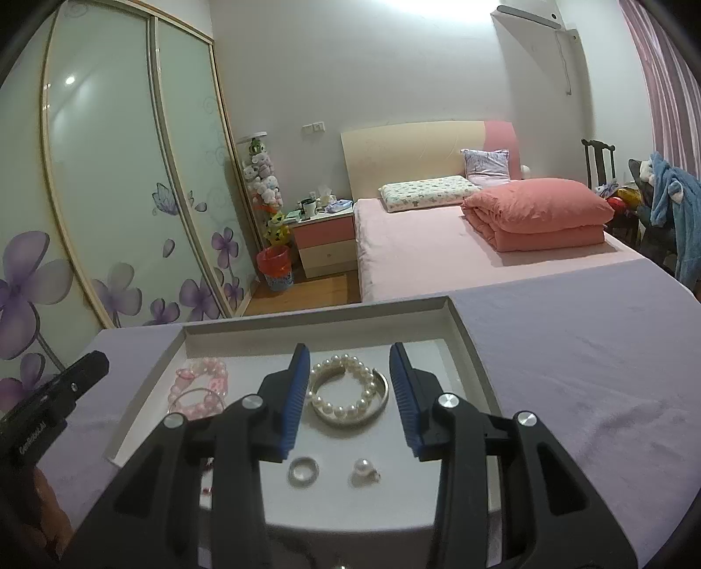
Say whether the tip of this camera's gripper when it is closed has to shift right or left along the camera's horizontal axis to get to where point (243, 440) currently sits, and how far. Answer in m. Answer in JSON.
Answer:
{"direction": "left", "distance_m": 0.029}

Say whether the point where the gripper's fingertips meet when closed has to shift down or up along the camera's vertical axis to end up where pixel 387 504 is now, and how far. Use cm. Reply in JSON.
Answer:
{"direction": "down", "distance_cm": 10.4}

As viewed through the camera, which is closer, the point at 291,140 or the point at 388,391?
the point at 388,391

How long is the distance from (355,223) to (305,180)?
0.655m

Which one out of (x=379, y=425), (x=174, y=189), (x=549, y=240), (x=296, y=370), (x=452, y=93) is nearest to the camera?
(x=296, y=370)

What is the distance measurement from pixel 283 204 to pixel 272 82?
3.491 feet

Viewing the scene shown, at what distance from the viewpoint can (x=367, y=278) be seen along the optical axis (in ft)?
3.436

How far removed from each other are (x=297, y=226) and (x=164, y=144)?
109.2 centimetres

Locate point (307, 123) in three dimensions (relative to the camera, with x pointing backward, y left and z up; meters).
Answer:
(-1.820, 0.326, 1.271)

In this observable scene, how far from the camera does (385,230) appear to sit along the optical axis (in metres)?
1.418

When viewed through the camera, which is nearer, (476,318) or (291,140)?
(476,318)

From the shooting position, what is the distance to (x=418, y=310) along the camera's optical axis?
0.270 meters

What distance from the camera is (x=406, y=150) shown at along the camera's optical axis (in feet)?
6.091

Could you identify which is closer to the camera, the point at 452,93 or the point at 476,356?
the point at 476,356

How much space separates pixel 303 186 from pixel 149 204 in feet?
4.217

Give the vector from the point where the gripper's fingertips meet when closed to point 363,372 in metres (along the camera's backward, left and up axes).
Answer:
(-0.099, -0.011, -0.040)

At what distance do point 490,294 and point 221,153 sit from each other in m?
2.077

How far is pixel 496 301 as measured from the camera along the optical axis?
11.41 inches

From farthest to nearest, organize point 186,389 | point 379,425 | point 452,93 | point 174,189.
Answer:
point 452,93 > point 174,189 > point 186,389 > point 379,425

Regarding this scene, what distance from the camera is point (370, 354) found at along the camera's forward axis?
25.8cm

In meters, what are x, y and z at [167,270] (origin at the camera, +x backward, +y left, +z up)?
(-1.130, 0.916, 0.074)

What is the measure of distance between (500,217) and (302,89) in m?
1.753

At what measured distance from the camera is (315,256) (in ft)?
6.528

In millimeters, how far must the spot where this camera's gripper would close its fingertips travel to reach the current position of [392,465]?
96

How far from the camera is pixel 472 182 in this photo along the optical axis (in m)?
1.764

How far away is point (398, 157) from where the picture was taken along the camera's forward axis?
1.882 meters

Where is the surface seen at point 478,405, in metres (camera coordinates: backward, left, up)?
(-0.172, -0.097, -0.091)
